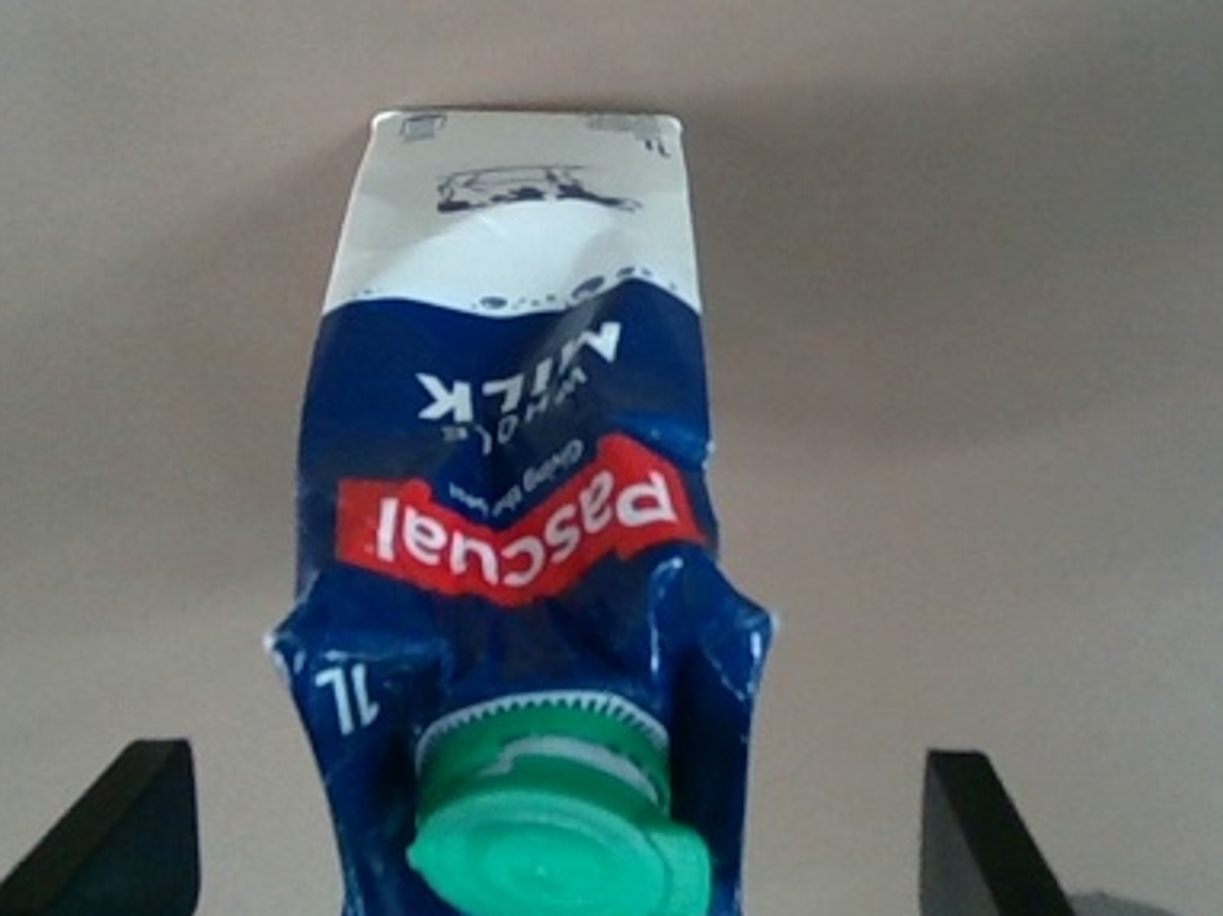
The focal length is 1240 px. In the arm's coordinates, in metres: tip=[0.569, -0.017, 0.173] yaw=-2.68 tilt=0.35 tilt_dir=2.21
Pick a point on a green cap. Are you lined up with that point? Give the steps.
Green cap: pixel (554, 828)
Going straight down, the gripper lands at: (571, 780)
Gap right in the picture ≈ -0.001 m
Gap up in the picture ≈ 0.015 m (measured parallel to the ground, though from here the point appears below the landing spot)
Picture right, in the arm's axes = (cos(yaw), sin(yaw)) = (cos(-2.68), sin(-2.68)) = (-0.895, -0.445)
Picture up, in the arm's axes = (-sin(yaw), cos(yaw)) = (0.445, -0.895)
Move = gap right · picture right + gap up · picture up = -0.001 · (-0.895, -0.445) + 0.015 · (0.445, -0.895) = (0.008, -0.013) m
New position = tip + move = (0.569, -0.017) + (0.008, -0.013) = (0.577, -0.030) m
Length of the move = √(0.008² + (-0.013)²) = 0.015 m
Lined up (within 0.02 m)? 0.015 < 0.02, so yes
